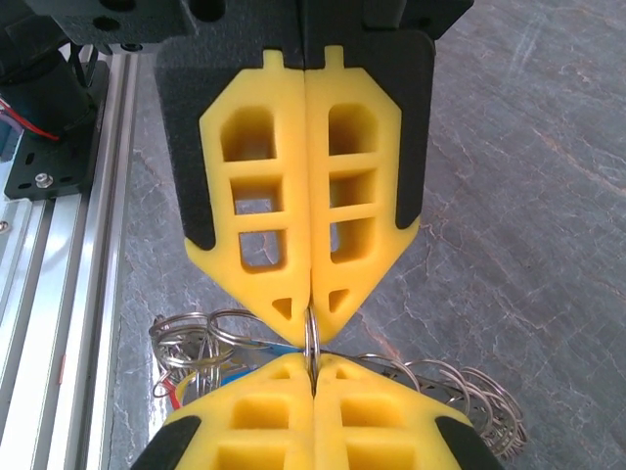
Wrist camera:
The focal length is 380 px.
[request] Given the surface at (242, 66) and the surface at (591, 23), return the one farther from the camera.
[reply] The surface at (591, 23).
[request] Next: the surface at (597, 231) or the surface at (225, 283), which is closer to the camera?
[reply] The surface at (225, 283).
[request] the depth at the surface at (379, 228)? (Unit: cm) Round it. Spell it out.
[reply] Nine centimetres.
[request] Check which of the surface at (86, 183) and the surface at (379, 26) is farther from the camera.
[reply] The surface at (86, 183).
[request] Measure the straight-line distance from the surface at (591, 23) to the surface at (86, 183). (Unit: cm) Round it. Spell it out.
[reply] Sixty-one centimetres.
